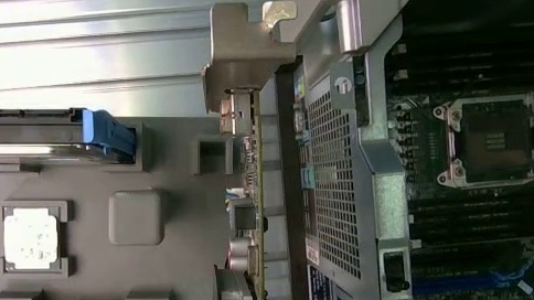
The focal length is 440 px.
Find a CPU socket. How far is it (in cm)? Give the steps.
Location: (495, 134)
Edge pixels: (489, 97), (495, 185)
Size in pixels = sqrt((495 - 489)^2 + (185 - 97)^2) = 88 px
Actual size ≈ 7.4 cm
Depth = focal length * actual size / size in pixels = 440 * 7.4 / 88 = 37.0 cm
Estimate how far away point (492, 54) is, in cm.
35.7
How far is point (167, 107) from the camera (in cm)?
37.6
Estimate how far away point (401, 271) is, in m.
0.213
